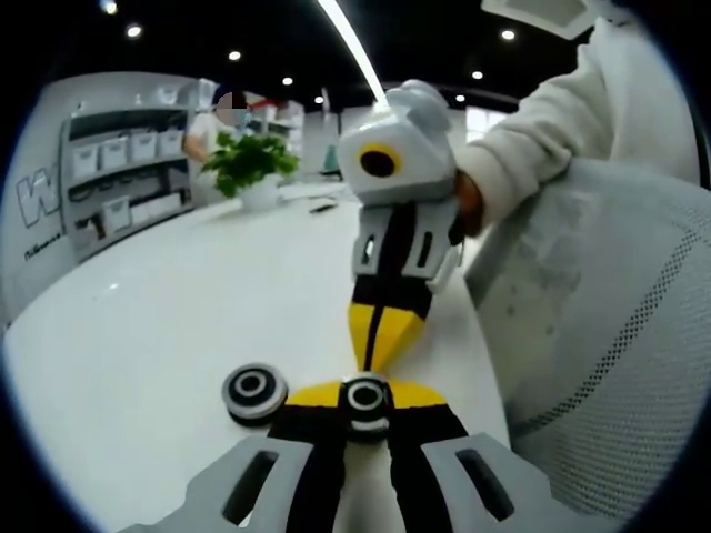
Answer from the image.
- Depth of the wheel at pixel (366, 401) from the viewer in mm?
- approximately 121 mm
- What's the length of the vector from the wheel at pixel (366, 401) to the spot at pixel (436, 106) in mm?
- approximately 184 mm
- Answer this for the image: the spot at pixel (429, 385) closer to the camera than the spot at pixel (233, 211)? Write 1 for yes and 0 for no.
- 1
- Judging from the image, how far is the spot at pixel (551, 178) from the spot at pixel (227, 352) in mm?
- approximately 374 mm
- camera to the spot at pixel (292, 282) distance pls
Measure in mm.
- approximately 279 mm
- Could you tell me how far apart the spot at pixel (429, 385) and the spot at pixel (184, 362) really are in mm?
- approximately 196 mm
